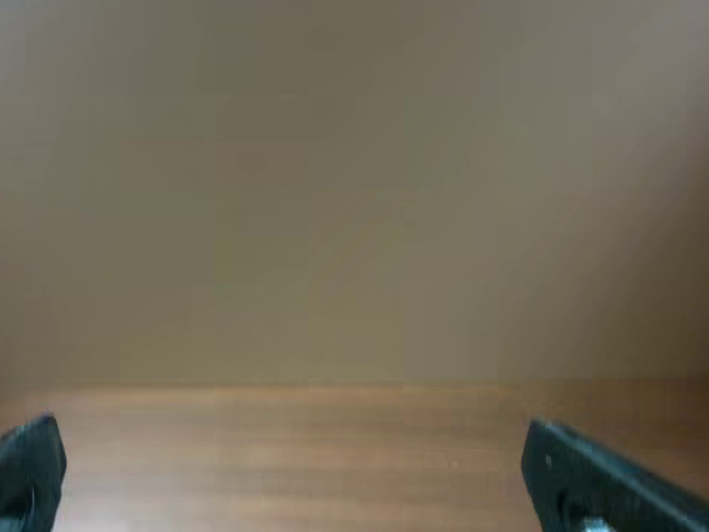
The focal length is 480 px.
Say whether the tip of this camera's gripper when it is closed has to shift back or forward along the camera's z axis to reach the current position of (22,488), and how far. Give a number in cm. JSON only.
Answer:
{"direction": "back", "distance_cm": 1.7}

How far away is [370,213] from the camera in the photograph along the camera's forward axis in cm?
69.6

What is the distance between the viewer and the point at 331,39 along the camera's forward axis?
0.588m

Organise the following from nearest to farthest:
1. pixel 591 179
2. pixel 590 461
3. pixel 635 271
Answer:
pixel 590 461
pixel 591 179
pixel 635 271

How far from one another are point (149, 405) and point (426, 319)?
21.71 inches

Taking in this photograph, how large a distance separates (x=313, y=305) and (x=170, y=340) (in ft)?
0.928

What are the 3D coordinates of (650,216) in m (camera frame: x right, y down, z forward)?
(0.386, -0.065, 0.667)

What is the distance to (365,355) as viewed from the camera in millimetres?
820

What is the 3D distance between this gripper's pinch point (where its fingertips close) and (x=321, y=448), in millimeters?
709

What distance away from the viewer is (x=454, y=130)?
2.074ft

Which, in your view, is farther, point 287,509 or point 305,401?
point 305,401

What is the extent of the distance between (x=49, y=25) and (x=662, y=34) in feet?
2.465

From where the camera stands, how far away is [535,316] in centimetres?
75.6

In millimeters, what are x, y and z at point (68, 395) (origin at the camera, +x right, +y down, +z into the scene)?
(-597, 271, 942)

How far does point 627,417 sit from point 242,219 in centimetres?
64.6

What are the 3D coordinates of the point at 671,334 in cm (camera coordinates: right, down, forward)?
(46.2, 10.1, 75.1)

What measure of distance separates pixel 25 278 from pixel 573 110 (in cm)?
90.1

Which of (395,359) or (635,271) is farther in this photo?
(395,359)

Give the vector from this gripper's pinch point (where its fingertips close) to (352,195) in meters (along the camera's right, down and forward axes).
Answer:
(0.006, -0.134, 0.592)

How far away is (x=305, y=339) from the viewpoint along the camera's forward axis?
814 mm

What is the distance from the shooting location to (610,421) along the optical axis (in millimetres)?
751

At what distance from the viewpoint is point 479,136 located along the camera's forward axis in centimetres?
63.4

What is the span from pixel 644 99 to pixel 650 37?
68 mm

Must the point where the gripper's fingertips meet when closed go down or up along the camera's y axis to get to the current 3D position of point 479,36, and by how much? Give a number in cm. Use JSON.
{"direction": "up", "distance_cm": 30.5}

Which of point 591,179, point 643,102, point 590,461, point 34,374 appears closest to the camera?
point 590,461

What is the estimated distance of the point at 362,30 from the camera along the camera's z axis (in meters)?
0.581

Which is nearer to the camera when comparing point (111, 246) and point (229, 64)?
point (229, 64)
